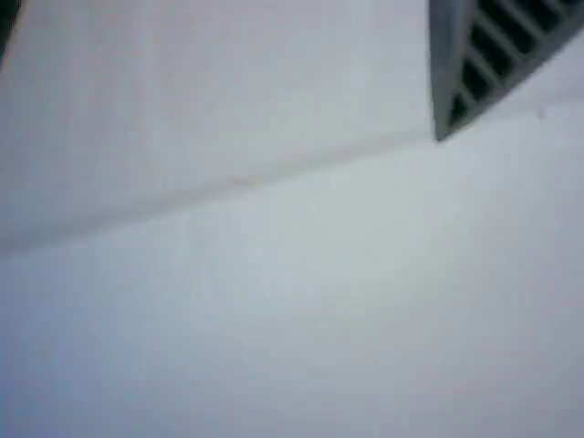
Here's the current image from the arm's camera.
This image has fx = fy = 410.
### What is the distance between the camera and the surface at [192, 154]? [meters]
Approximately 0.175 meters.

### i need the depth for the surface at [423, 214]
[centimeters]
Approximately 19.3 centimeters.

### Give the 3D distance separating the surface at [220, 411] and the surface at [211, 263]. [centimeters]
Approximately 7.8 centimeters.

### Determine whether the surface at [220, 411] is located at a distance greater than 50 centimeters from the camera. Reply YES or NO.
NO.

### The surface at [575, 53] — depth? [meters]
Approximately 0.178 meters.

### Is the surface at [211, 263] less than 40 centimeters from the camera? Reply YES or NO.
YES.

